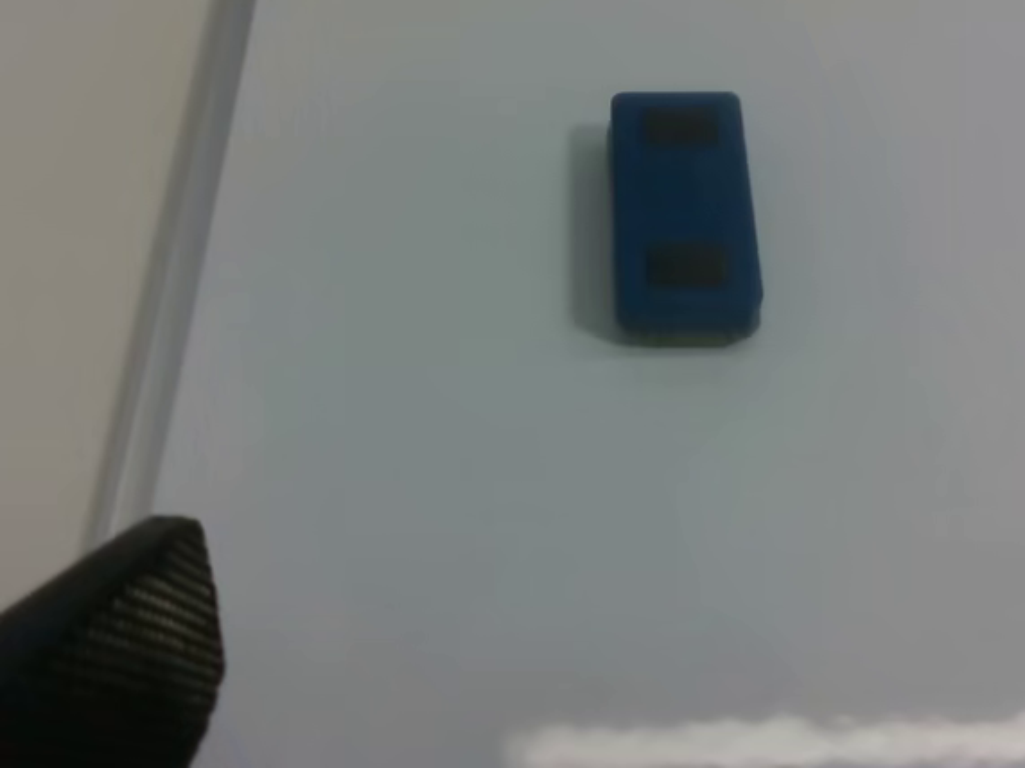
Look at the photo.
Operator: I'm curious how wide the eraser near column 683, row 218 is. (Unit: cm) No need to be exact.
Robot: 5 centimetres.
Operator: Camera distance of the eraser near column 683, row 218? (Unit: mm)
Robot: 416 millimetres.
